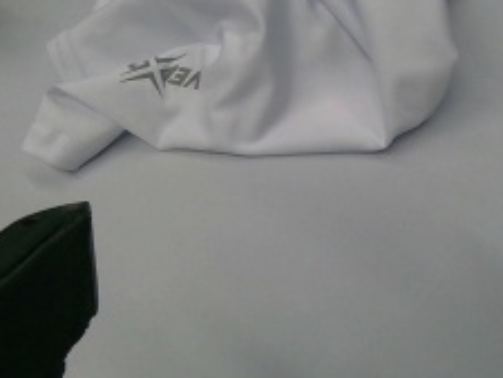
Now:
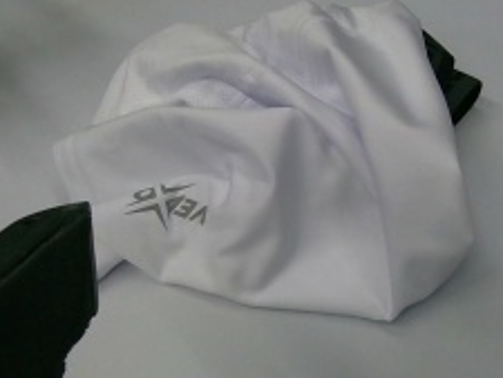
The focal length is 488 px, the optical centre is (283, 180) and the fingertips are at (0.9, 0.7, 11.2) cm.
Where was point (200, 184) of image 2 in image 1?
[192, 51]
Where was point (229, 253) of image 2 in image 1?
[224, 106]
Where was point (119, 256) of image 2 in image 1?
[118, 125]
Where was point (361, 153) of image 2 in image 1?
[347, 2]
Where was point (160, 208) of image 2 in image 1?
[155, 76]
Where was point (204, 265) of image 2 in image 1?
[200, 123]
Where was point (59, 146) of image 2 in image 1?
[53, 41]
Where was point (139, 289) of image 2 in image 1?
[139, 157]
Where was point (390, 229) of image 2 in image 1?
[378, 59]
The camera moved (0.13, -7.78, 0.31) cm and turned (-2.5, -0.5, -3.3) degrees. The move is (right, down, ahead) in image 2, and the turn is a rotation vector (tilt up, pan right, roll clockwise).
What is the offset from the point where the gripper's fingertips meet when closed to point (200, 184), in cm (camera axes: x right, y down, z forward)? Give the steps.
Same point in image 1: (192, 51)
Lens distortion: small
Without the rotation = (192, 51) rotated by (2.5, 0.5, 3.3) degrees = (204, 23)
Parallax in y = 23 - 184 = -161 px
Pixels from centre = 23 - 180 = -157 px
Depth = (focal length × move down - pixels from centre × move ahead) / parallax = (488 × (-7.78) - (-157) × 0.31) / (-161) = (-3796.64 - (-48.67)) / (-161) = -3747.97 / (-161) = 23.3 cm
Right of the camera = (x - centre x) × depth / focal length = (200 - 283) × 23.3 / 488 = -4.0 cm
Down from the camera = (y - centre y) × depth / focal length = (184 - 180) × 23.3 / 488 = 0.2 cm
Offset = (right, down, depth) - fingertips = (-4.0, 0.2, 23.3) - (0.9, 0.7, 11.2) = (-4.9, -0.5, 12.1) cm
Between the fingers? no
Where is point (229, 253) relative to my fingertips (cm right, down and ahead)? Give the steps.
Same point in image 1: (224, 106)
Lens distortion: small
Without the rotation = (224, 106) rotated by (2.5, 0.5, 3.3) degrees = (233, 81)
Parallax in y = 81 - 253 = -172 px
Pixels from centre = 81 - 180 = -99 px
Depth = (focal length × move down - pixels from centre × move ahead) / parallax = (488 × (-7.78) - (-99) × 0.31) / (-172) = (-3796.64 - (-30.69)) / (-172) = -3765.95 / (-172) = 21.9 cm
Right of the camera = (x - centre x) × depth / focal length = (229 - 283) × 21.9 / 488 = -2.4 cm
Down from the camera = (y - centre y) × depth / focal length = (253 - 180) × 21.9 / 488 = 3.3 cm
Offset = (right, down, depth) - fingertips = (-2.4, 3.3, 21.9) - (0.9, 0.7, 11.2) = (-3.3, 2.6, 10.7) cm
Between the fingers? no
